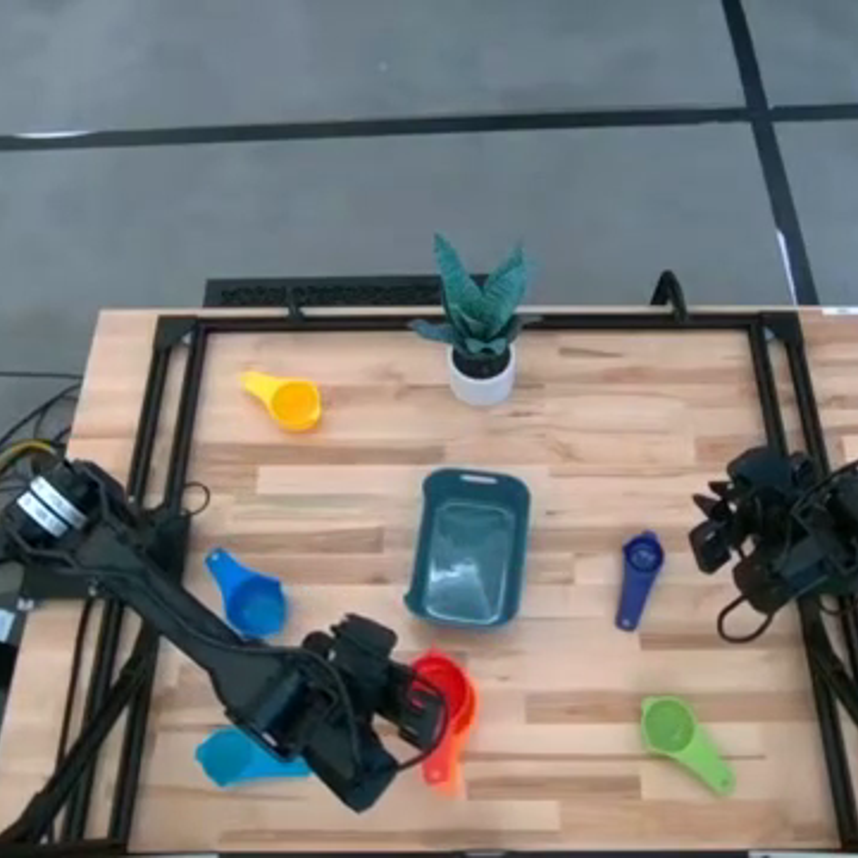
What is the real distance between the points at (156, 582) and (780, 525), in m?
0.61
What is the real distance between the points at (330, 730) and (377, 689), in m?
0.10
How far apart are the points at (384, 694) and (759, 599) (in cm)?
39.2
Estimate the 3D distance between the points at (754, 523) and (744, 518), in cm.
1.4
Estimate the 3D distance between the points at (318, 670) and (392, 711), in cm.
13.3
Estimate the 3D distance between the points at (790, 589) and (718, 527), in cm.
12.0
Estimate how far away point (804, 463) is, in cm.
85.7
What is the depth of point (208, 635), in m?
0.65
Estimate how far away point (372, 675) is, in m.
0.77
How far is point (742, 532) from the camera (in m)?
0.84
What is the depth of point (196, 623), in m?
0.65
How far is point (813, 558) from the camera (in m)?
0.72
